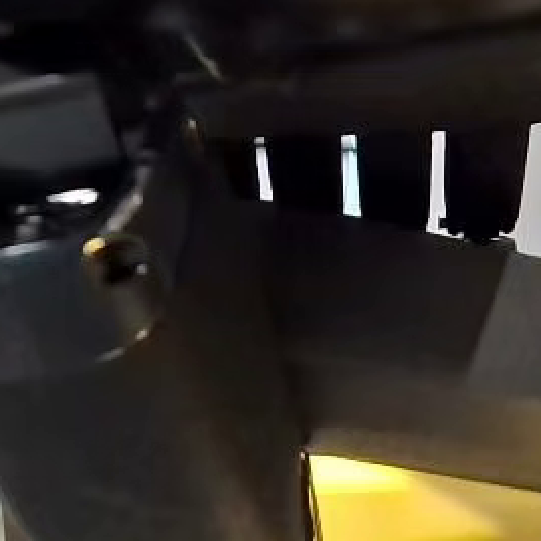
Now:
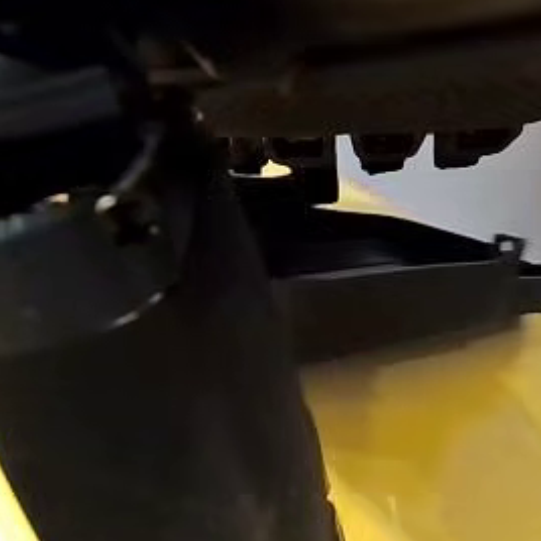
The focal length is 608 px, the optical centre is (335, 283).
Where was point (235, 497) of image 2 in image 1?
on the gripper
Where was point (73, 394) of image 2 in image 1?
on the gripper
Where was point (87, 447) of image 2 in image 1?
on the gripper
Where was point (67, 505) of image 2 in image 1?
on the gripper
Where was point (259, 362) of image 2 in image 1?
on the gripper
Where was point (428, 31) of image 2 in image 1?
on the gripper
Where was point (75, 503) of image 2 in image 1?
on the gripper
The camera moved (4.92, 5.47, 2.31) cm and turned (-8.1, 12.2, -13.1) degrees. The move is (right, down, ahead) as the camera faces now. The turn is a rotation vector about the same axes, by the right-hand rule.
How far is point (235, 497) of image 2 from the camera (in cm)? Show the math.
In image 1: it moves with the camera, so can't triangulate
Estimated depth: about 6.8 cm
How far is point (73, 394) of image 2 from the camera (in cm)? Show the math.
In image 1: it moves with the camera, so can't triangulate
Estimated depth: about 5.7 cm
